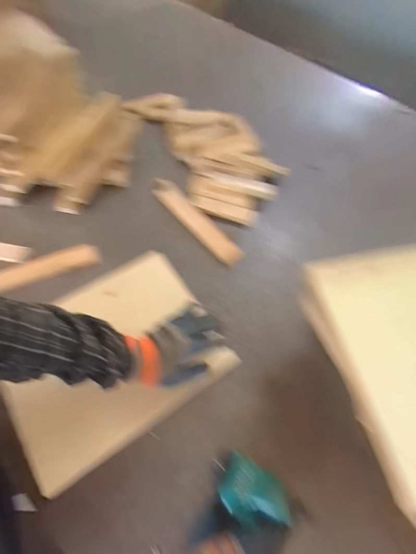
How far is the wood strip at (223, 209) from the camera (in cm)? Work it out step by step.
Opposite edges: (190, 200), (256, 220)
Physical span ≈ 17.5 cm
Span in pixels = √((256 − 190)² + (220 − 200)²) = 69 px
Focal length ≈ 290 px
Depth = focal length × physical span ÷ span in pixels = 290 × 17.5 ÷ 69 = 73.6 cm
